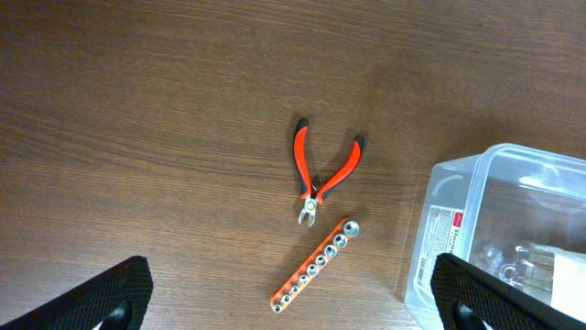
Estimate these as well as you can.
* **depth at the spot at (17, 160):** 30.3 centimetres.
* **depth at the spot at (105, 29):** 31.5 centimetres.
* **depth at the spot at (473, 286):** 7.5 centimetres.
